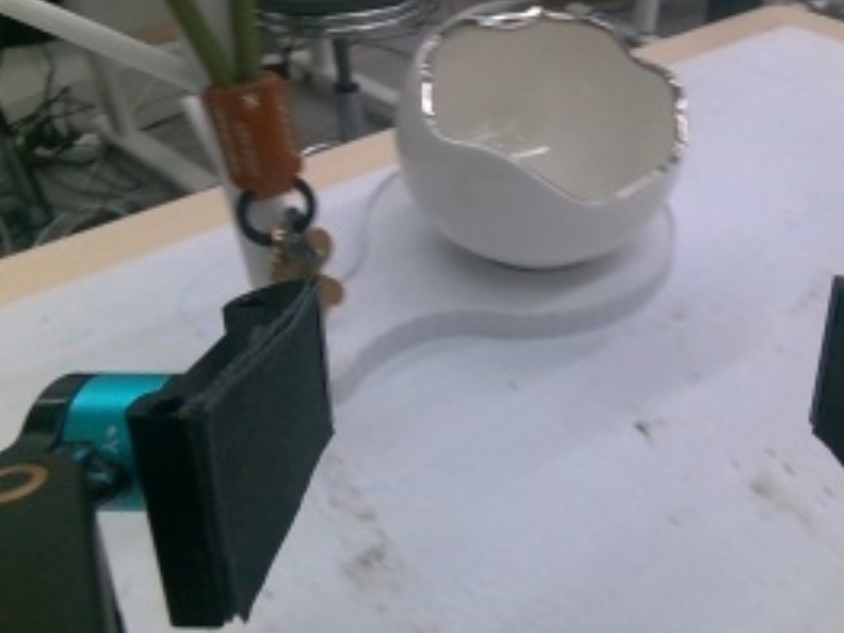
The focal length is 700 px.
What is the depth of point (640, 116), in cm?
34.8
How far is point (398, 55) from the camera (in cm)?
210.7
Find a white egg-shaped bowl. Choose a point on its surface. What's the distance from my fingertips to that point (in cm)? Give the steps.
Where the fingertips would meet: pixel (571, 359), depth ~ 11.4 cm
White egg-shaped bowl: pixel (541, 116), depth ~ 37.0 cm
Ahead = object depth - fingertip depth = 37.0 - 11.4 = 25.6 cm
Right of the fingertips ~ 0.6 cm
Down from the fingertips ~ -11.3 cm
Distance = sqrt(ahead**2 + right**2 + down**2) = sqrt(25.6**2 + 0.6**2 + (-11.3)**2) = 28.0 cm
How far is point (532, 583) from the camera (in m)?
0.23
